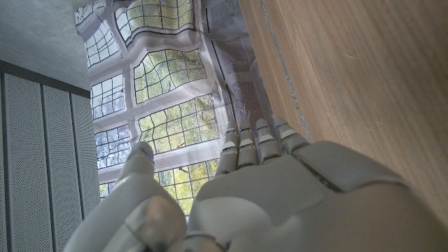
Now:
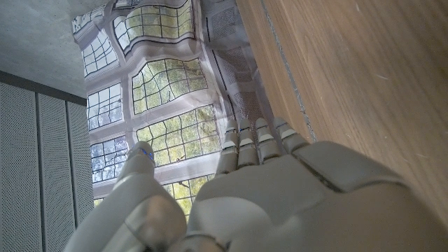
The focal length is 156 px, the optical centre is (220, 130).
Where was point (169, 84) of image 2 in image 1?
[169, 74]
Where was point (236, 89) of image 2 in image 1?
[234, 79]
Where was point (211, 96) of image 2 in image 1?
[209, 86]
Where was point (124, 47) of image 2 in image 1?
[125, 38]
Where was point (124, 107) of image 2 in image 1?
[127, 97]
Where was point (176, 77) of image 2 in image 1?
[176, 67]
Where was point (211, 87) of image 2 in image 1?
[210, 77]
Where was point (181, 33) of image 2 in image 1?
[181, 24]
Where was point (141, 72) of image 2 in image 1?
[143, 62]
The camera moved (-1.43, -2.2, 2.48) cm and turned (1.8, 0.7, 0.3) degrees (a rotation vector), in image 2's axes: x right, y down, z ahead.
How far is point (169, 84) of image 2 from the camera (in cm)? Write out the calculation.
Match in image 1: (169, 74)
Lens distortion: small, but non-square pixels can throw off triangulation
Depth by eye ≈ 60.3 cm
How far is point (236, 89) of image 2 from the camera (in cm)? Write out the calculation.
Match in image 1: (234, 79)
Lens distortion: small
With the camera's turn undone = (234, 79) rotated by (-1.8, -0.7, -0.3) degrees = (232, 84)
Disparity in y = 84 − 89 = -5 px, too small to triangulate
Depth by eye ≈ 59.6 cm
